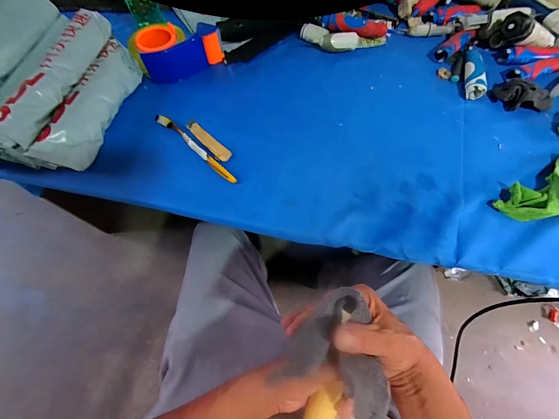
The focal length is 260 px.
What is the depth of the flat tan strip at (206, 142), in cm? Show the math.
Edges: (187, 124), (229, 159)
True span: about 9.4 cm
Span in pixels = sqrt((229 - 187)^2 + (159 - 124)^2) = 55 px
Distance = focal length * true span / span in pixels = 260 * 9.4 / 55 = 44.4 cm
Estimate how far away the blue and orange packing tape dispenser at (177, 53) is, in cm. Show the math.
Edges: (130, 52), (223, 52)
True span: about 17.9 cm
Span in pixels = 223 - 130 = 93 px
Distance = focal length * true span / span in pixels = 260 * 17.9 / 93 = 50.0 cm
